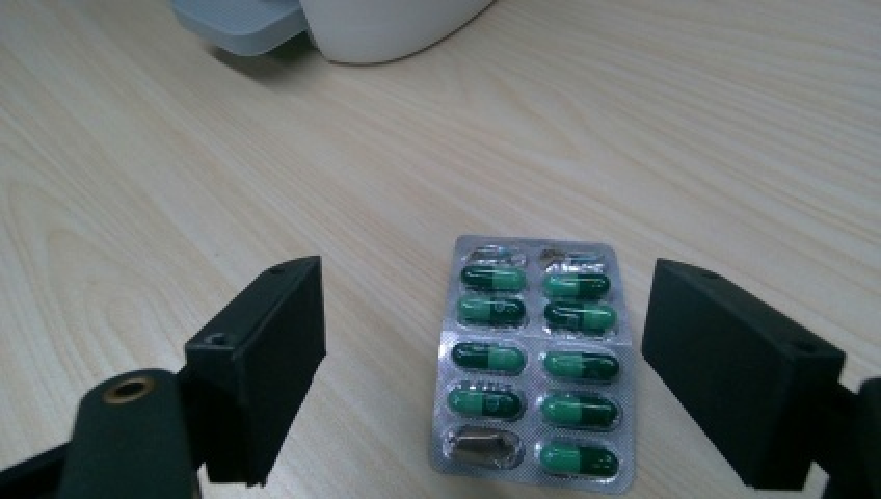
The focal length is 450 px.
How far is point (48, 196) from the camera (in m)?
0.195
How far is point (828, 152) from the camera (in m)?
0.175
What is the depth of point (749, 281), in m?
0.148
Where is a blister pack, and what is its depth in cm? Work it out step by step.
Position in the image: (537, 362)
Endpoints: (438, 357), (633, 369)
Apparent size = √((633 − 438)² + (369 − 357)²) = 195 px
Physical size ≈ 5.6 cm
Distance from the camera = focal length × physical size / apparent size = 450 × 5.6 / 195 = 12.9 cm
